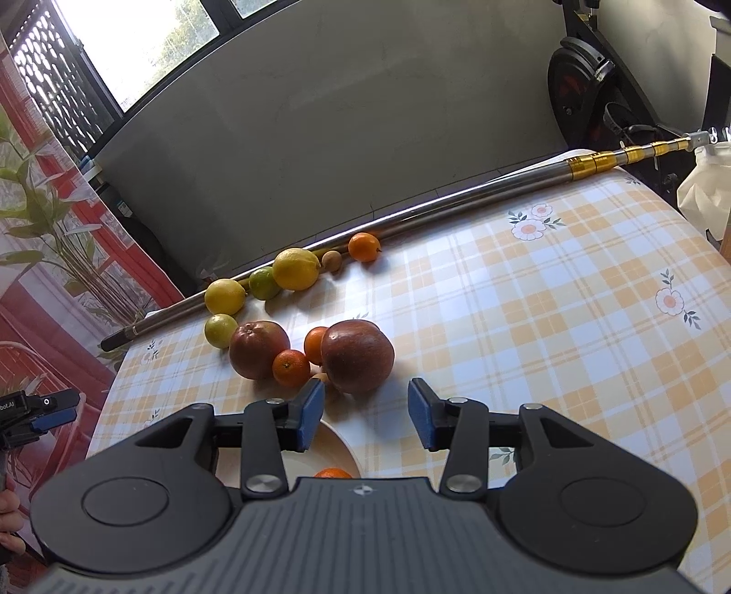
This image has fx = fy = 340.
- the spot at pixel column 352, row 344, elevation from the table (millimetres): 56
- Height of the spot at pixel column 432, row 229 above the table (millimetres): 0
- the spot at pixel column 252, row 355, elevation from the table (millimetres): 41
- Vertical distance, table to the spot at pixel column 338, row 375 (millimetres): 42
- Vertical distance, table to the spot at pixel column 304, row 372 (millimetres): 16
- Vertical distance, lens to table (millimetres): 245
